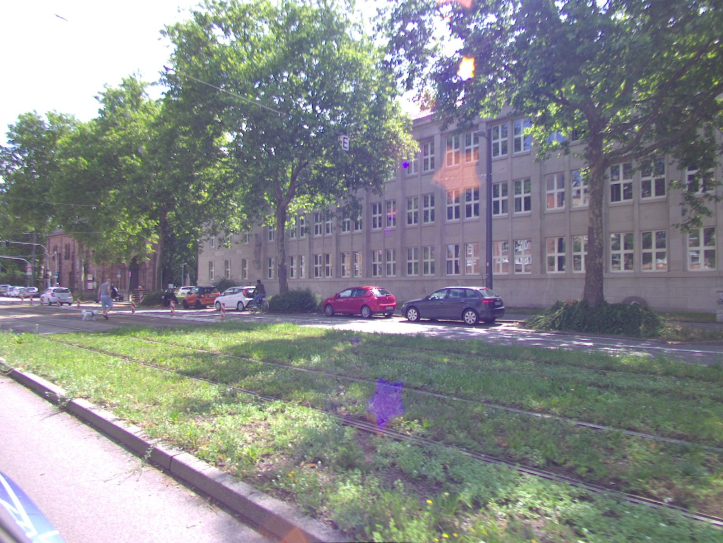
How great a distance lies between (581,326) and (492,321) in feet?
12.9

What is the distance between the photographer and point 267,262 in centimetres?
4316

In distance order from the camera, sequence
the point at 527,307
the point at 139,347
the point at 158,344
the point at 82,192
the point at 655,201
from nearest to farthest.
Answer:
the point at 139,347, the point at 158,344, the point at 655,201, the point at 527,307, the point at 82,192

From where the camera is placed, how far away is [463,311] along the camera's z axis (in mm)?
16747

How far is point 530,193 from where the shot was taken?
26049 mm

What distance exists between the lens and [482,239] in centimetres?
2755

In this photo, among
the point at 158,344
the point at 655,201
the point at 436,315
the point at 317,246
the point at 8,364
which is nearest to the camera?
the point at 8,364

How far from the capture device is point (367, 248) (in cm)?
3421

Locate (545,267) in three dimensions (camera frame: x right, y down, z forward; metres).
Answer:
(10.35, -0.21, 25.20)

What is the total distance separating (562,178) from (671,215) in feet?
21.9

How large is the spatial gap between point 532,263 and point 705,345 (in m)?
14.2

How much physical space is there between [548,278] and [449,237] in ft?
23.1

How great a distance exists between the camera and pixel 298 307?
24.3 meters

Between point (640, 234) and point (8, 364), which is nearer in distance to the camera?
point (8, 364)

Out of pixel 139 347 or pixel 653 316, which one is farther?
pixel 653 316

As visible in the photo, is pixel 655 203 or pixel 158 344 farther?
pixel 655 203

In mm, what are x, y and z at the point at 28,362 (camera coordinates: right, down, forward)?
(-5651, 1504, 7773)

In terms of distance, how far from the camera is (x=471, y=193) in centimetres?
2858

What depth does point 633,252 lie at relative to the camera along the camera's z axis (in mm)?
22398

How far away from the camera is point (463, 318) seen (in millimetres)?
16801

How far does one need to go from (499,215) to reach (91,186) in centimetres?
2704

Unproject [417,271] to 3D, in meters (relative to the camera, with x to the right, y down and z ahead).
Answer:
(4.60, 0.02, 36.41)

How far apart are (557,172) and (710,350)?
646 inches
